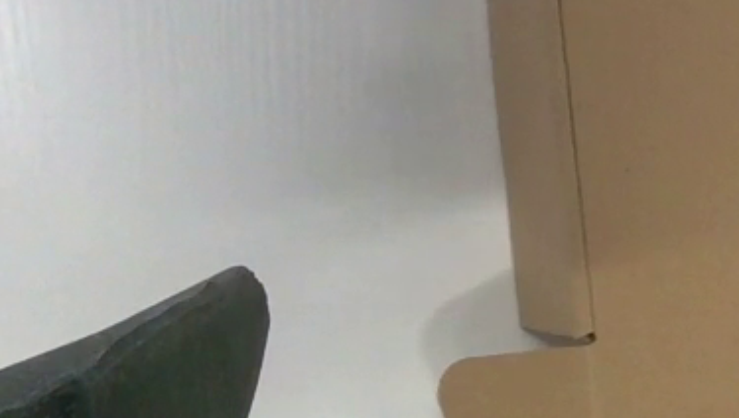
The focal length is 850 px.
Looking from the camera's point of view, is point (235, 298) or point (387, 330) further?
point (387, 330)

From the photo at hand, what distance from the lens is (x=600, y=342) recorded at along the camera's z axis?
25.4 centimetres

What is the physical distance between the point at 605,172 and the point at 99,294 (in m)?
0.168

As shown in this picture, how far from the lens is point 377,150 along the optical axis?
1.019 ft

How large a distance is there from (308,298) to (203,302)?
175 mm

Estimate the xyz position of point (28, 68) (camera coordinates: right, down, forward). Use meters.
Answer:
(-0.107, -0.046, 0.298)

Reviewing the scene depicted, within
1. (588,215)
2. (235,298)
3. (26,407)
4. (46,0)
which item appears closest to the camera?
(26,407)

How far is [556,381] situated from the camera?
25.8 centimetres

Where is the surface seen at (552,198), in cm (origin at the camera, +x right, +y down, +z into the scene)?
(5.9, -0.3, 26.9)

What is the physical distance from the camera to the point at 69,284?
0.972ft

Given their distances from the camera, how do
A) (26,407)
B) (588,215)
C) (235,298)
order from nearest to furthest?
(26,407) → (235,298) → (588,215)

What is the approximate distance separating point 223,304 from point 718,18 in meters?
0.202

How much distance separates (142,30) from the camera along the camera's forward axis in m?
0.303

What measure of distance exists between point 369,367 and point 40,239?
0.114 meters

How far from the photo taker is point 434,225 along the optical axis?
1.023 ft

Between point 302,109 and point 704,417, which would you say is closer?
point 704,417

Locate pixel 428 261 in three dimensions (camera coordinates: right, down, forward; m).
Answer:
(0.022, 0.019, 0.311)

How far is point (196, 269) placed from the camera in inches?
11.86

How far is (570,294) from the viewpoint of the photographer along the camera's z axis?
0.852 ft

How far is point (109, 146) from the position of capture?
300mm

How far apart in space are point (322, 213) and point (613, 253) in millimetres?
105

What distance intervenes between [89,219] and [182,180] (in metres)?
0.031

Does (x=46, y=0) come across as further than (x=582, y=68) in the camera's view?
Yes
